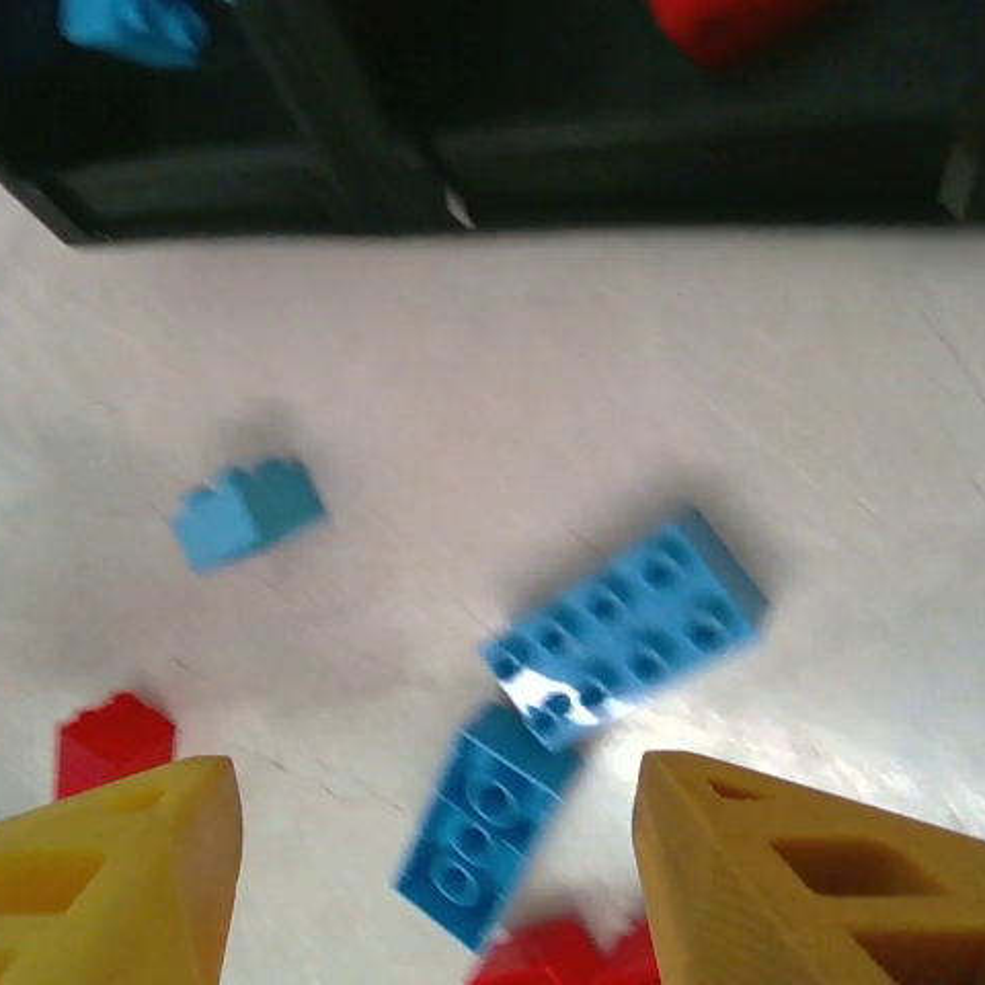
Break down the path from the hand to the upturned blue brick @ (483, 821) into its three gripper-frame parts. (Unit: meters) Format: JSON Count right and down and forward as positive.
=> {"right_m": 0.015, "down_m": 0.104, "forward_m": 0.090}
Give the straight-line distance between the long blue brick @ (626, 616) and the tool tip. (Unit: meters) Format: JSON
=> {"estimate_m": 0.103}
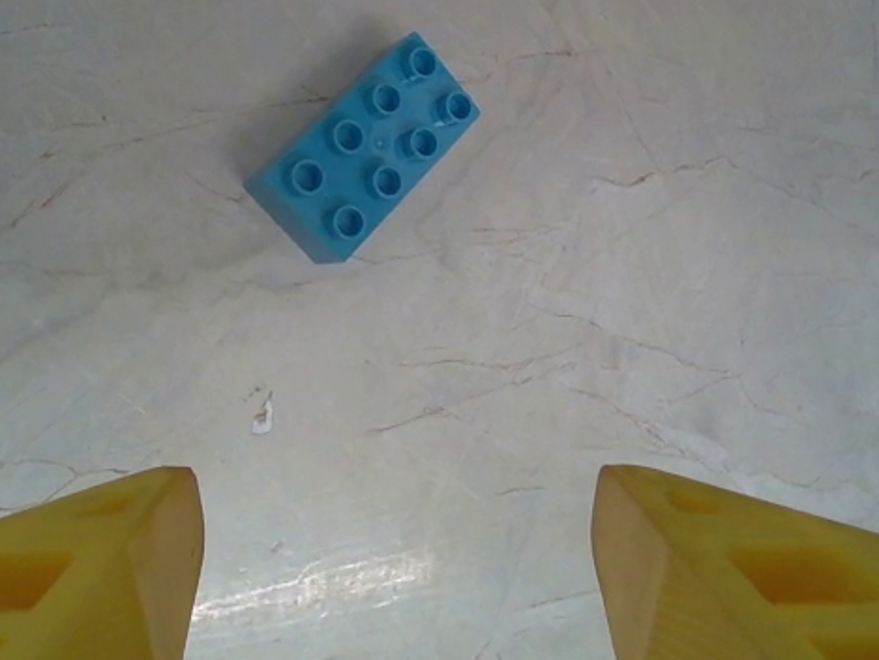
Break down the path from the hand to the single blue brick @ (364, 147) into its three gripper-frame parts. (Unit: meters) Format: JSON Use signs: + is right and down and forward.
=> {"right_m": -0.007, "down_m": -0.005, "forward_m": 0.122}
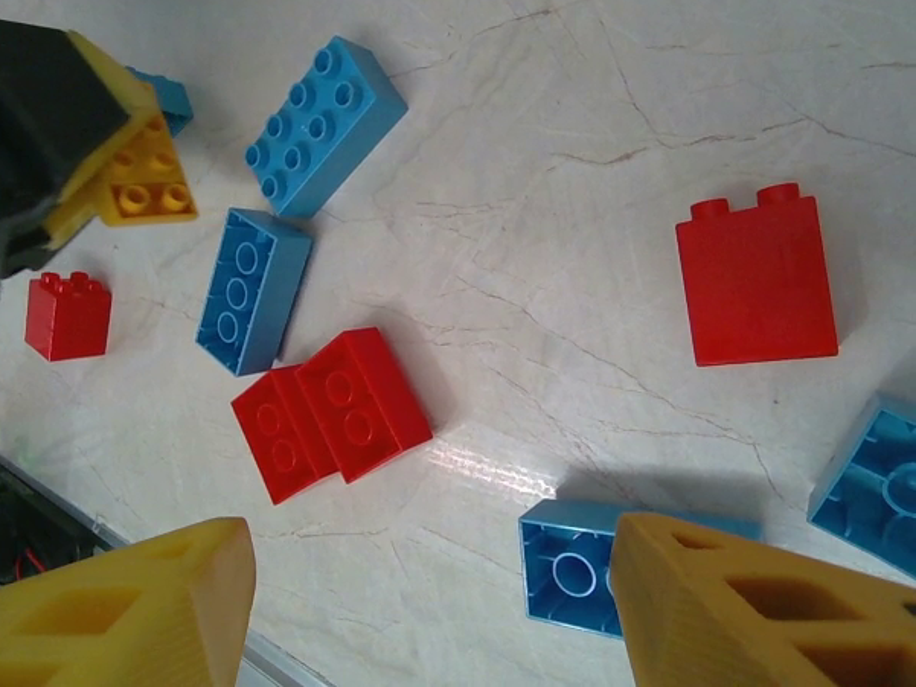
Break down the path from the hand to the legos @ (758, 277) into its three gripper-frame parts. (Unit: meters) Format: JSON Positive means right and down and forward.
=> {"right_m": 0.081, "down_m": -0.018, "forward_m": 0.069}
